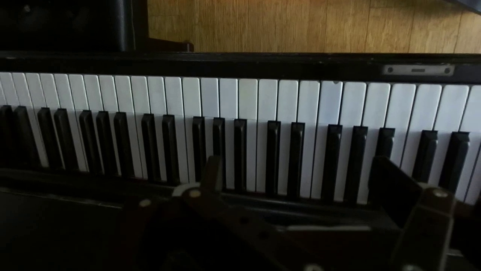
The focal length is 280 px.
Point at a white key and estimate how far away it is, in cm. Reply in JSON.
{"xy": [378, 89], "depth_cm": 29.0}
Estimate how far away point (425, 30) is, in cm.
89.2
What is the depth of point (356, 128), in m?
0.306
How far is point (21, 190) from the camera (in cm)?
40.9
